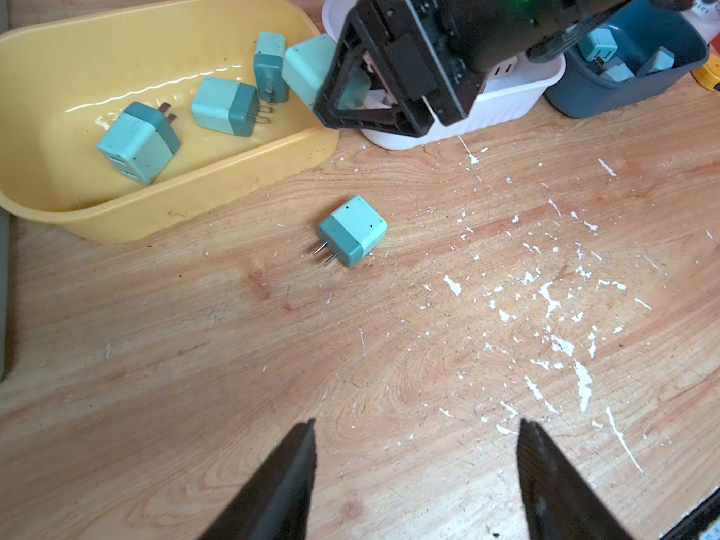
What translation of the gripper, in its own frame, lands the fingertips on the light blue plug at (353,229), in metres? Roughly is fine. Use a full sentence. Go 0.05 m to the left, 0.03 m down and 0.20 m forward.
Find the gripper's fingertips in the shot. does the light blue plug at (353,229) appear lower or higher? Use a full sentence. The light blue plug at (353,229) is higher in the shot.
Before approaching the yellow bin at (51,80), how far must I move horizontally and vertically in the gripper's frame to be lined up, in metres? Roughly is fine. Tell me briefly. It's 0.29 m to the left and 0.07 m up.
